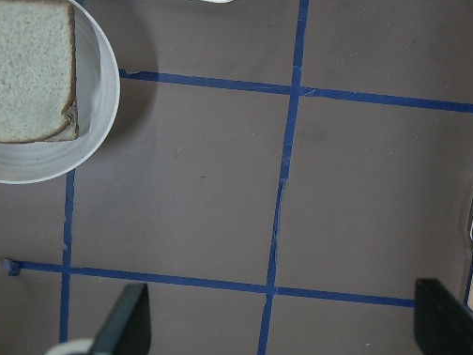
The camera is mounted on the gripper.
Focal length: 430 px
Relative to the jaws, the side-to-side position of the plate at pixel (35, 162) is 0.250 m left.
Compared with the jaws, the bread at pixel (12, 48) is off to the left.
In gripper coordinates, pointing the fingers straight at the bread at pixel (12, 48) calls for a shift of 0.245 m left and 0.117 m up.
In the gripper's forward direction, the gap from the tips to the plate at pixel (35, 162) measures 0.327 m.
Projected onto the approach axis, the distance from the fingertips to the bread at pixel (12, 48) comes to 0.282 m.
